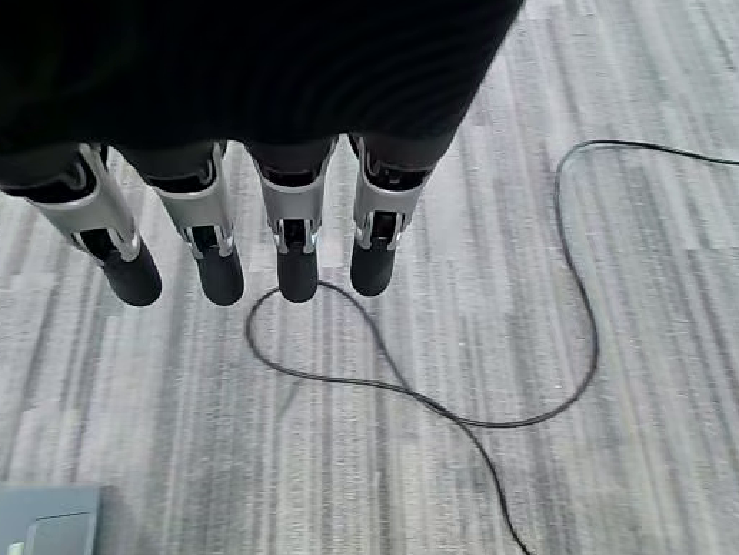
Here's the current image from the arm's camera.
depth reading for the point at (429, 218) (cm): 75.9
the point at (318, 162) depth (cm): 9.2
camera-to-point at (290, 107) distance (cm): 6.2
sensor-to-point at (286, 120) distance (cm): 6.4
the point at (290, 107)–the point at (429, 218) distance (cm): 71.0
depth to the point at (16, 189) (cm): 8.2
